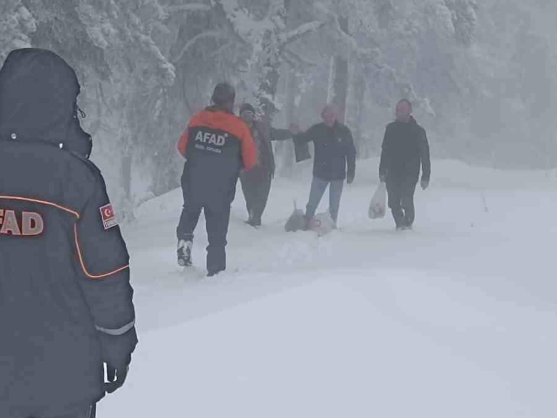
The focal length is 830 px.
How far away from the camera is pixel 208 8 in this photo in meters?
16.3

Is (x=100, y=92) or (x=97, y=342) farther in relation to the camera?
(x=100, y=92)

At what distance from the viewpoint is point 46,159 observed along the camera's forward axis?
283cm

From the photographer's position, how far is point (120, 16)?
35.4 feet

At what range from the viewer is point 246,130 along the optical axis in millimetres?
8457

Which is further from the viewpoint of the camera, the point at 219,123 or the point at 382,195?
the point at 382,195

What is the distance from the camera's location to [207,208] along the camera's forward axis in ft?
28.0

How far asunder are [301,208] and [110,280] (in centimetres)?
1272

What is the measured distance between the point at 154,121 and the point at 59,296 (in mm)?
15919

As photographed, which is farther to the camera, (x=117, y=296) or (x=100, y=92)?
(x=100, y=92)

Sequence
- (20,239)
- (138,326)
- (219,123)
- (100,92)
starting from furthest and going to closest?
(100,92) → (219,123) → (138,326) → (20,239)

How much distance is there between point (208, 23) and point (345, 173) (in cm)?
589

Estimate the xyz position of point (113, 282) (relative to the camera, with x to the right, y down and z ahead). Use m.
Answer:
(-0.57, 0.25, 2.86)

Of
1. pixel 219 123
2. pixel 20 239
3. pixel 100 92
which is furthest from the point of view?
pixel 100 92

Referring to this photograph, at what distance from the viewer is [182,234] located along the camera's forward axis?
878cm

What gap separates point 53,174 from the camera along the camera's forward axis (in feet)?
9.21

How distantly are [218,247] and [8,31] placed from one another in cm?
328

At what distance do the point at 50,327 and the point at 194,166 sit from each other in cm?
578

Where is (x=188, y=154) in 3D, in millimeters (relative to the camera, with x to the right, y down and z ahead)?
(-929, -570, 8579)

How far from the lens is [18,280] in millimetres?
2803

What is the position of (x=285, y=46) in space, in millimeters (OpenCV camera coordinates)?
(133, -3331, 16880)

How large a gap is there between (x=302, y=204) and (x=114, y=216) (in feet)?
42.4

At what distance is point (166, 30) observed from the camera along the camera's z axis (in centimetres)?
1429
